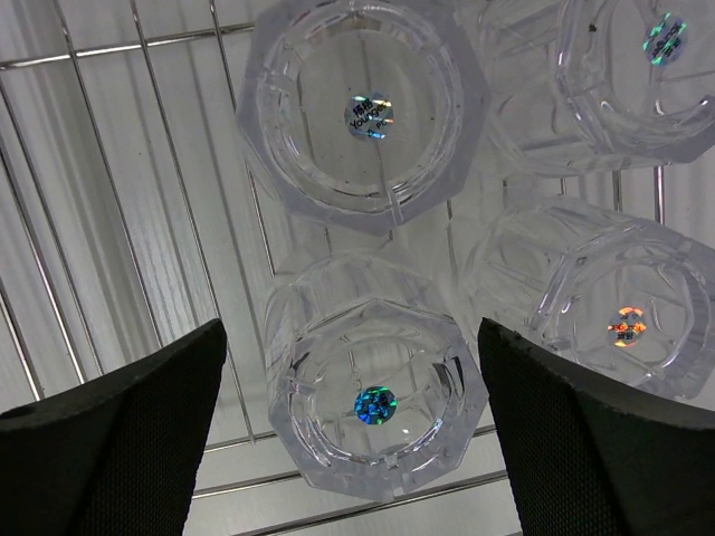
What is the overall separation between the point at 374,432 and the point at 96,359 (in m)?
0.172

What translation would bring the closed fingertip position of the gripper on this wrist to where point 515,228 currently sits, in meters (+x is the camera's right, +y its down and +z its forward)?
(0.078, -0.040, 0.057)

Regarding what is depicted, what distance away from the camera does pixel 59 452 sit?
0.219 feet

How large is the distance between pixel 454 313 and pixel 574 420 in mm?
164

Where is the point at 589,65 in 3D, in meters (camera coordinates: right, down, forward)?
(0.062, -0.055, 0.115)

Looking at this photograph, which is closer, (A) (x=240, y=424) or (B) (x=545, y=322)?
(B) (x=545, y=322)

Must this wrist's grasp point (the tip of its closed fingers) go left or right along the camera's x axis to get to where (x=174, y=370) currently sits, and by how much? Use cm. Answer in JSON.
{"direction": "left", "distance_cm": 4.3}

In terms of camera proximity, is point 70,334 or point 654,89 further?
point 70,334

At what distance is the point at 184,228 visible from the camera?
223 millimetres

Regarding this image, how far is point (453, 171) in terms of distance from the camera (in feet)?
0.384

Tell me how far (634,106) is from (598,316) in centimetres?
6.2

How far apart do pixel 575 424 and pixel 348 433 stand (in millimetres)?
70

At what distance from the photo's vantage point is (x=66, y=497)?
68mm

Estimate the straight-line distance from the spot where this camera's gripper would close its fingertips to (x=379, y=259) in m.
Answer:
0.093

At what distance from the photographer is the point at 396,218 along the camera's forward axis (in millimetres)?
118

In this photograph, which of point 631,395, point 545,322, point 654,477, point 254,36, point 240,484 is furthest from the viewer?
point 240,484

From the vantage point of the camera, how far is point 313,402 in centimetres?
12.8

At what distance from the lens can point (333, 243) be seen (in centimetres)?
23.3

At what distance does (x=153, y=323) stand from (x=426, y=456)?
0.163 meters

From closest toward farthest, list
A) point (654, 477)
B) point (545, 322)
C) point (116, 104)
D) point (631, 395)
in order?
1. point (654, 477)
2. point (631, 395)
3. point (545, 322)
4. point (116, 104)

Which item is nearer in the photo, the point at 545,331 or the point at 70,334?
the point at 545,331

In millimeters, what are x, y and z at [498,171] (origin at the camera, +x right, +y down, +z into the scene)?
(77, -53, 235)

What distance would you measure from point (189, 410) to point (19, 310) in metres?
0.166

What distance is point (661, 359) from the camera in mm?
140

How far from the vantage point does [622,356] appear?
14.0 centimetres

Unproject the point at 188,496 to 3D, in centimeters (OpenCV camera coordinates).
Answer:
(-4.5, 6.1, 11.5)

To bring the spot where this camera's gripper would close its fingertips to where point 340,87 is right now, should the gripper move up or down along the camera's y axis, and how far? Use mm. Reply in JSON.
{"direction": "up", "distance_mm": 67}
